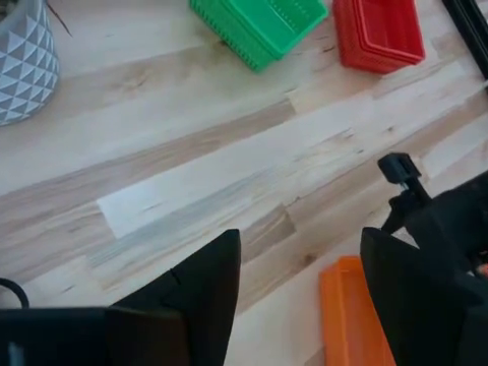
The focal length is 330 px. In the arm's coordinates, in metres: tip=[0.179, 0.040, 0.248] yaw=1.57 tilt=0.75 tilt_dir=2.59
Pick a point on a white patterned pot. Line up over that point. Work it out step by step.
White patterned pot: pixel (1, 71)
Going straight down, the gripper lands at: (168, 266)
Offset right in the picture: about -0.145 m
Offset up in the picture: about 0.136 m
Picture right, in the arm's axes = (cos(yaw), sin(yaw)) = (cos(1.57), sin(1.57)) = (0.001, 1.000)
Picture up, in the arm's axes = (-sin(yaw), cos(yaw)) = (-1.000, 0.001)
Move = offset right * picture right + offset up * picture up = -0.145 * (0.001, 1.000) + 0.136 * (-1.000, 0.001) = (-0.136, -0.145) m
Goal = tip + move = (0.179, 0.040) + (-0.136, -0.145) = (0.043, -0.105) m
Length of the move = sqrt((-0.136)^2 + (-0.145)^2) = 0.199 m
Already lined up (within 0.02 m)? 0.199 >= 0.02, so no
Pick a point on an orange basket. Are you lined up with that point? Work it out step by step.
Orange basket: pixel (356, 345)
Going straight down, the gripper lands at: (168, 266)
Offset right in the picture: about 0.233 m
Offset up in the picture: about -0.093 m
Picture right, in the arm's axes = (cos(yaw), sin(yaw)) = (cos(1.57), sin(1.57)) = (0.001, 1.000)
Picture up, in the arm's axes = (-sin(yaw), cos(yaw)) = (-1.000, 0.001)
Move = offset right * picture right + offset up * picture up = 0.233 * (0.001, 1.000) + (-0.093) * (-1.000, 0.001) = (0.093, 0.233) m
Goal = tip + move = (0.179, 0.040) + (0.093, 0.233) = (0.272, 0.273) m
Length of the move = sqrt(0.093^2 + 0.233^2) = 0.251 m
Lined up (within 0.02 m)? 0.251 >= 0.02, so no
